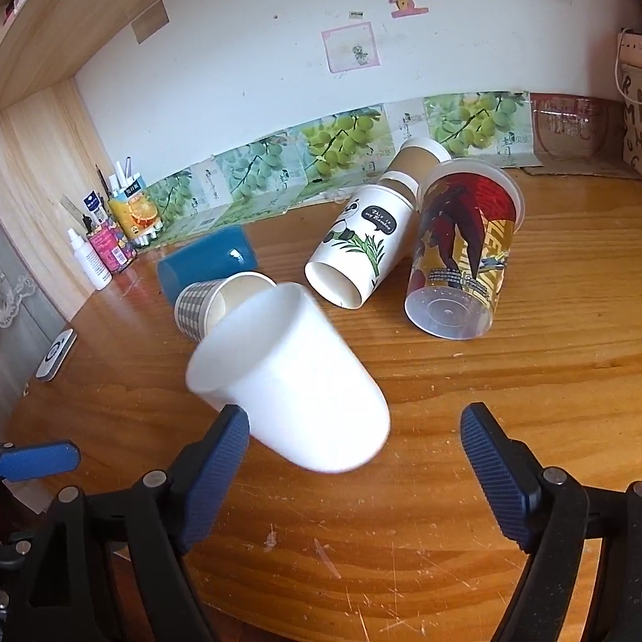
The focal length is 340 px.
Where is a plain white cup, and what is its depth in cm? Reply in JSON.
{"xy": [291, 375], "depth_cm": 11.9}
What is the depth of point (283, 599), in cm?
12.3
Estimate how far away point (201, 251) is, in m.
0.309
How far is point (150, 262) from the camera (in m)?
0.492
